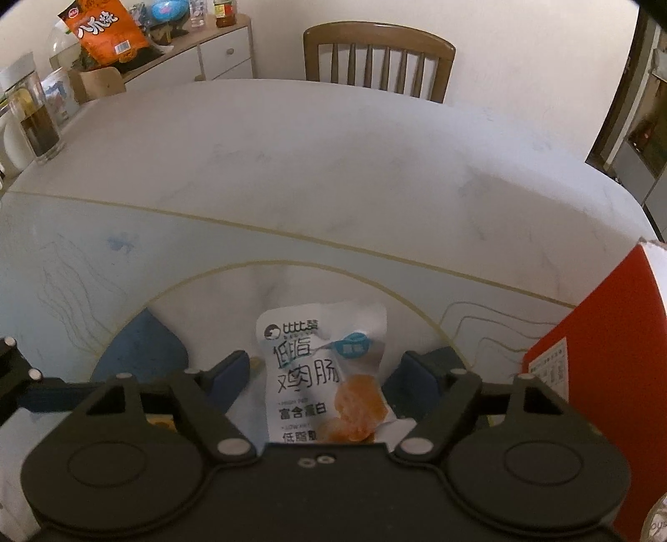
how far the white snack packet near x=321, y=367 from the point at x=405, y=277
No need to be exact. -> 8 cm.
Which is further off, the chair near x=380, y=35 or the white snack packet near x=321, y=367? -> The chair.
How far away does the point at x=411, y=295 sit from the point where this was shot? No need to be exact. -> 18 cm.
In this picture, how far from the camera is the table near x=334, y=167? No need to be exact. -> 25 cm.
How far away from the viewer does the point at x=327, y=357 sit? No need to be exact. -> 14 cm.
